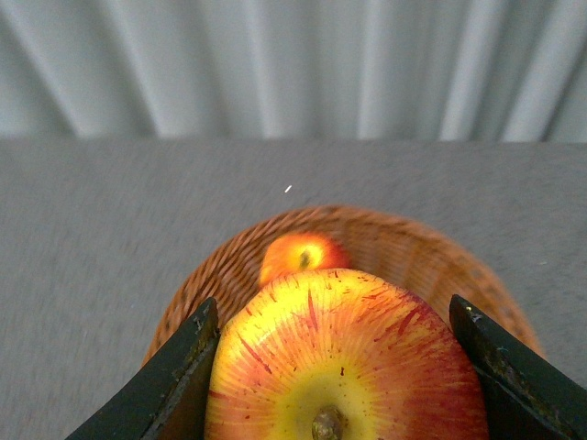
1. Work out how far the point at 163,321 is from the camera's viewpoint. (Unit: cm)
Roughly 25.0 centimeters.
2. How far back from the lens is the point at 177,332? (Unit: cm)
Estimated at 8.0 centimeters.
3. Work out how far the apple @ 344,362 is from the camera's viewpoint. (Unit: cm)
The apple @ 344,362 sits about 7.8 centimeters away.
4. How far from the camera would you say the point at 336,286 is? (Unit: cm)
8.6 centimeters from the camera.
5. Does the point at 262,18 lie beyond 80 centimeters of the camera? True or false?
False.
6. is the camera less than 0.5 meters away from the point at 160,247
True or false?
True.
